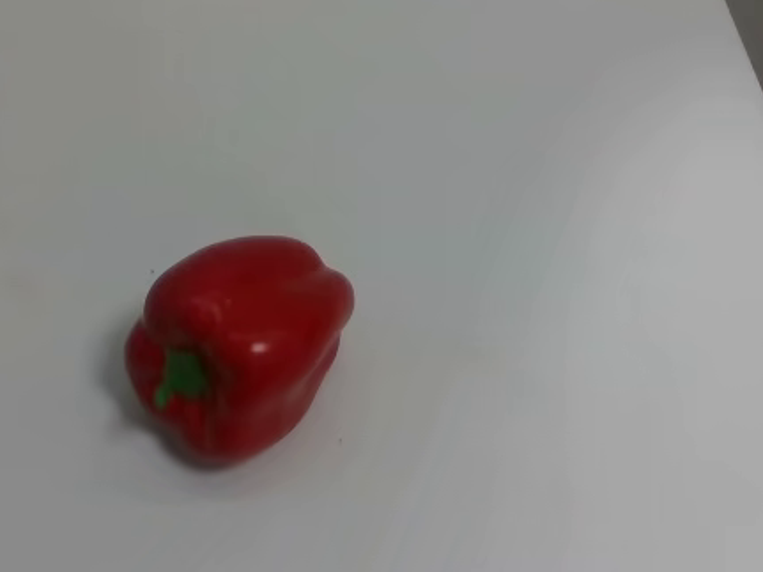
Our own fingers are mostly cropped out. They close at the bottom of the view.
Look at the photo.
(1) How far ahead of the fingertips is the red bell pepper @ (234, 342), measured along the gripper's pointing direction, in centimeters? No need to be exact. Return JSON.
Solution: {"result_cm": 23}
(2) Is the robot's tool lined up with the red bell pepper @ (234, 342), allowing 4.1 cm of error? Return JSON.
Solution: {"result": false}
